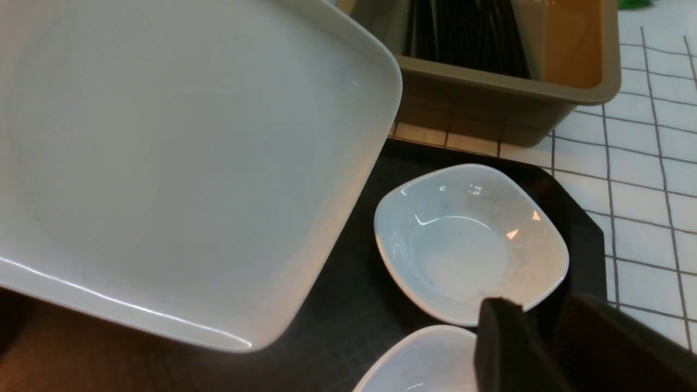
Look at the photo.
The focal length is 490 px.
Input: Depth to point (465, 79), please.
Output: 14.8 inches.
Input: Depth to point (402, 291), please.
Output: 14.6 inches.
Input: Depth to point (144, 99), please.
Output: 8.4 inches.
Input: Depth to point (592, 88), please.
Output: 14.7 inches.
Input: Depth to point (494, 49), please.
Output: 21.3 inches.
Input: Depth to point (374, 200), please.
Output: 16.5 inches.
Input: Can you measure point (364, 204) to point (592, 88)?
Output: Roughly 7.8 inches in a straight line.
